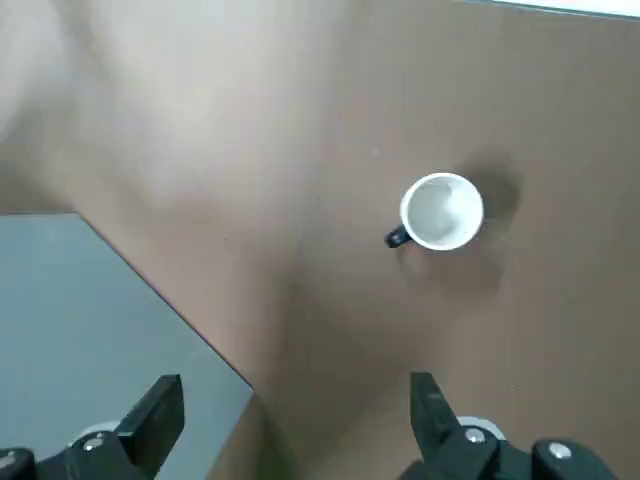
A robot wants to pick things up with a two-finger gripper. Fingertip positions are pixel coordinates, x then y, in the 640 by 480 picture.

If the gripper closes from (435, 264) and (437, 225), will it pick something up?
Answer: Yes

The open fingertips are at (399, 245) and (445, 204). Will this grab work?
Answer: Yes

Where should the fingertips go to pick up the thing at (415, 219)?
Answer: [[437, 215], [441, 167]]

